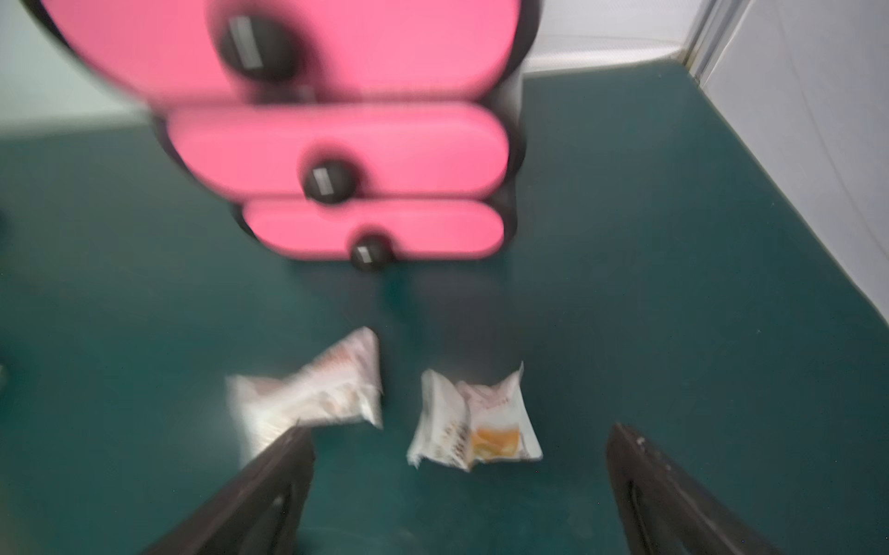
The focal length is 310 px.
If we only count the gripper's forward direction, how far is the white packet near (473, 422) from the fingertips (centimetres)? Roughly 5.9 cm
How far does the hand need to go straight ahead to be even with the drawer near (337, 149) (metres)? Roughly 0.112 m
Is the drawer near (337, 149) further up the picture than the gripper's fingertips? Yes
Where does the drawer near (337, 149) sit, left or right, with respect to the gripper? Left
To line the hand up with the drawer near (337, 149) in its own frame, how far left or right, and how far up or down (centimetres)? Left 6.1 cm and up 6.9 cm
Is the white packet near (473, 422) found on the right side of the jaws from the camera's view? Yes
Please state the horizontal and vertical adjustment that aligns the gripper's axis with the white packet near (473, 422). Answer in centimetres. Right 1.3 cm and down 6.0 cm
